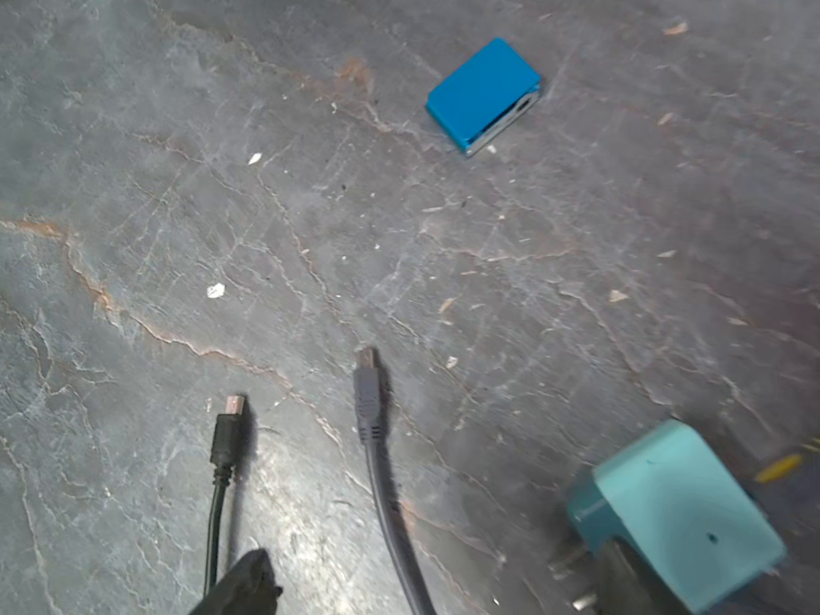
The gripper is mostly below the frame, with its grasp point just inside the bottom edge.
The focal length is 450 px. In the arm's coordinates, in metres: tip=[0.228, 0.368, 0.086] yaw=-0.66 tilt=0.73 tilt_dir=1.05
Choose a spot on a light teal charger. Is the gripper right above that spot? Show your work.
Light teal charger: pixel (679, 518)
Spot straight below the gripper: (455, 529)
Offset right in the image ≈ 0.068 m
Offset up in the image ≈ 0.009 m
Image right, in the arm's axes = (cos(yaw), sin(yaw)) = (cos(-0.66), sin(-0.66)) = (0.790, -0.613)
Image up, in the arm's axes = (-sin(yaw), cos(yaw)) = (0.613, 0.790)
Move = offset right × image right + offset up × image up = 0.068 × (0.790, -0.613) + 0.009 × (0.613, 0.790) = (0.059, -0.035) m
Target = tip + move = (0.228, 0.368) + (0.059, -0.035) = (0.287, 0.333) m
Distance to move = √(0.059² + (-0.035)²) = 0.069 m
Lined up (within 0.02 m)? 0.069 ≥ 0.02, so no
